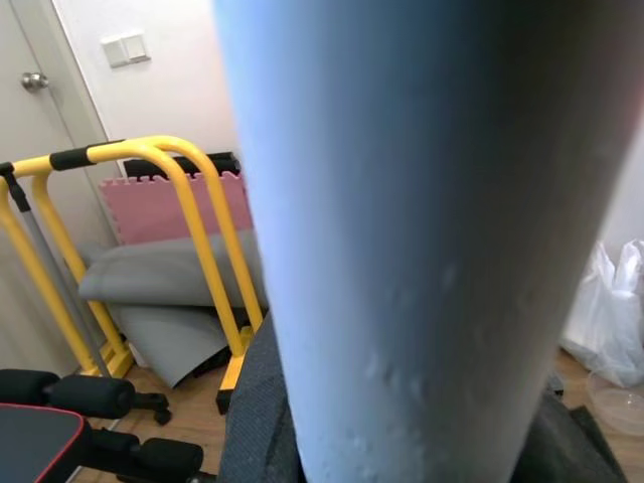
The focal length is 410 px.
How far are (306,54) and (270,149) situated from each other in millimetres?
10

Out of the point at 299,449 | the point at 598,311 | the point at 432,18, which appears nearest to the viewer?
the point at 432,18

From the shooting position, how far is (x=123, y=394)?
0.655 meters

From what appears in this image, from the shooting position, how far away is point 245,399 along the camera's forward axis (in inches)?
2.72

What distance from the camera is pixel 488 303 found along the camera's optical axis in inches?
1.76

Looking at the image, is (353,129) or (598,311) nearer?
(353,129)

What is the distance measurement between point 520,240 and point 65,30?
64.30 inches

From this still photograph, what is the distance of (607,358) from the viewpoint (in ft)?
3.312

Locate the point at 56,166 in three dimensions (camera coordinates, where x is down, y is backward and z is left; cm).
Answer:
(-17.1, -100.0, 65.5)

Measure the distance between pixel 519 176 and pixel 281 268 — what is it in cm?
2.9

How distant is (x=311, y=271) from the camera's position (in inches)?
1.89

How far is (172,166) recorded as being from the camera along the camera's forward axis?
99.2cm

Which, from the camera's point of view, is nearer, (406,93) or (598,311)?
(406,93)

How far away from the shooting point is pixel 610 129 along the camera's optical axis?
0.135ft

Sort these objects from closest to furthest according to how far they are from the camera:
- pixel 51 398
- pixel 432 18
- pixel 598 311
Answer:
1. pixel 432 18
2. pixel 51 398
3. pixel 598 311

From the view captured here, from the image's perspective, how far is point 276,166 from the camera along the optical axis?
45 mm

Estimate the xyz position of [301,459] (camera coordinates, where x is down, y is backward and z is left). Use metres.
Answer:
(0.034, -0.063, 0.003)

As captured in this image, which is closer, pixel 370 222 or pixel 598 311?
pixel 370 222

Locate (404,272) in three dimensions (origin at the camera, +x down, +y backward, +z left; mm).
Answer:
(4, -44, -9)

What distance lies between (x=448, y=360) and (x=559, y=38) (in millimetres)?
35

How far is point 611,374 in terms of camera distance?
1.002 m

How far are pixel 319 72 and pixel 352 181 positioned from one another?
1.1 cm
